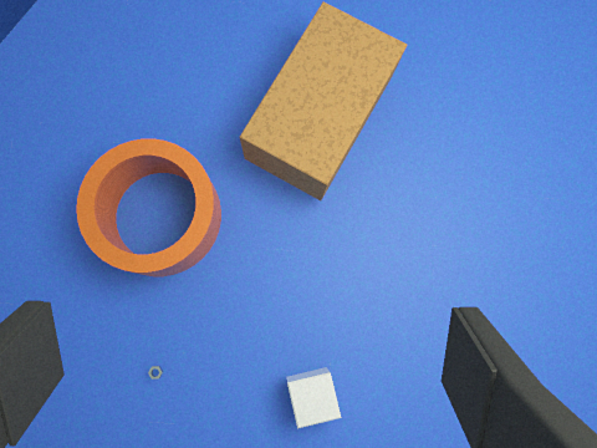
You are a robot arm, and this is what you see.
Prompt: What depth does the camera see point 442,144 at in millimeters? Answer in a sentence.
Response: From the lens, point 442,144 is about 414 mm away.

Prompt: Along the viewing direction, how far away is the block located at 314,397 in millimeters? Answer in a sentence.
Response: The estimated depth of the block located at 314,397 from the camera is 342 mm.

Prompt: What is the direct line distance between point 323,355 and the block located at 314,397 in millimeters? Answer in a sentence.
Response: As the crow flies, point 323,355 to the block located at 314,397 is 43 mm.

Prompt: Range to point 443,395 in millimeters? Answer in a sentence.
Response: In camera coordinates, point 443,395 has a depth of 378 mm.

